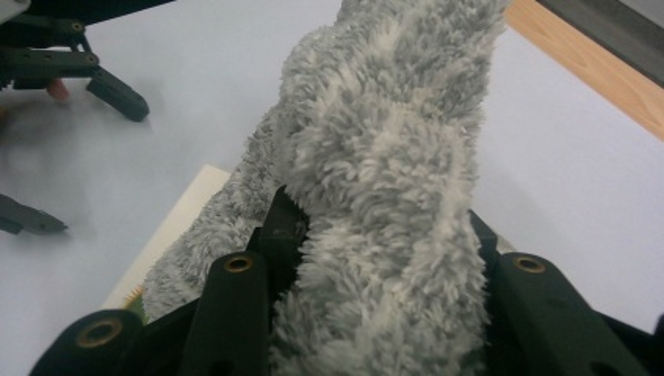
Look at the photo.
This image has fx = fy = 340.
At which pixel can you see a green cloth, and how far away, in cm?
Not in this picture
